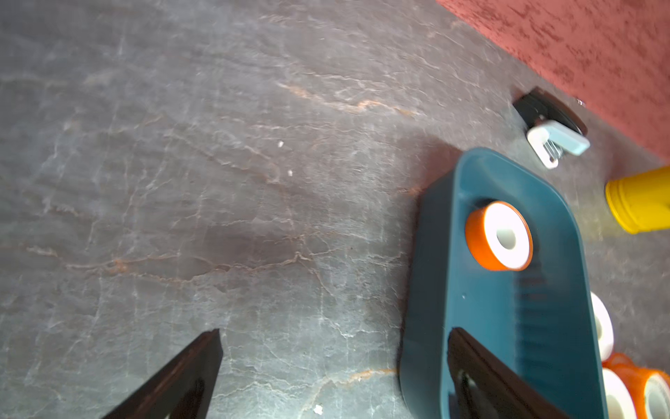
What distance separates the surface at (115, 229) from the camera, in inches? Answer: About 6.6 inches.
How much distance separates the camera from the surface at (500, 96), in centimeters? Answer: About 38.7 centimeters.
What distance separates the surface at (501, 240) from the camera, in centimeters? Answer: About 26.7 centimeters.
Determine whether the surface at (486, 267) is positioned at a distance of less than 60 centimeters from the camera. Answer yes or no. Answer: Yes.
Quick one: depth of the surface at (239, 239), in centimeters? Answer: About 19.3 centimeters.
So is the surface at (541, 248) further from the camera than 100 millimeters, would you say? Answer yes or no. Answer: Yes.
